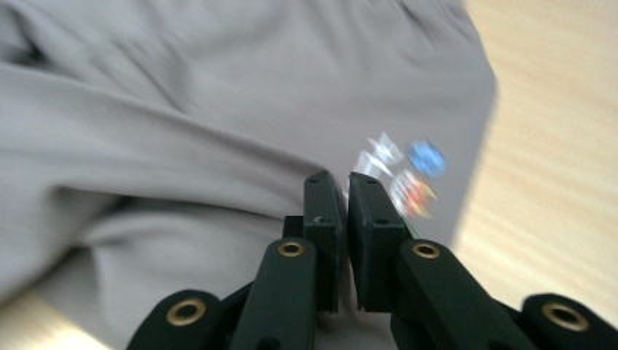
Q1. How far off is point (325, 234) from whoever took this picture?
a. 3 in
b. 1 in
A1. a

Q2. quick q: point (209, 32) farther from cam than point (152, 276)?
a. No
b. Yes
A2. b

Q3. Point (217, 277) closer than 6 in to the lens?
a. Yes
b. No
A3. a

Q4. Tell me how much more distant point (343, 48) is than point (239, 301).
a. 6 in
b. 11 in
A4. a

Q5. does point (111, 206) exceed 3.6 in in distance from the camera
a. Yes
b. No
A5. a

